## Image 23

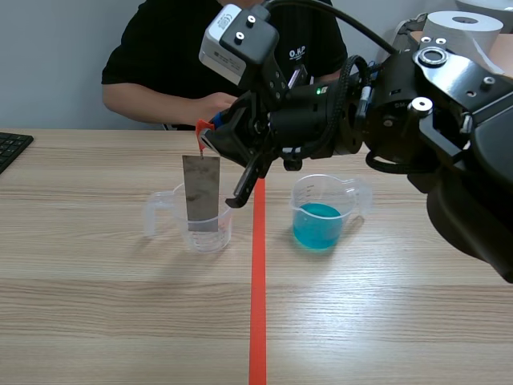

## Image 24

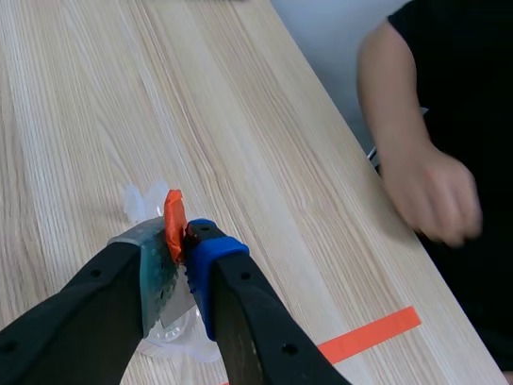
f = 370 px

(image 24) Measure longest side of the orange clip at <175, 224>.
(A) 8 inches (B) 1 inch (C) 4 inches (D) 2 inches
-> B
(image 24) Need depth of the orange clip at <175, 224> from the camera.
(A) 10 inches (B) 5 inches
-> B
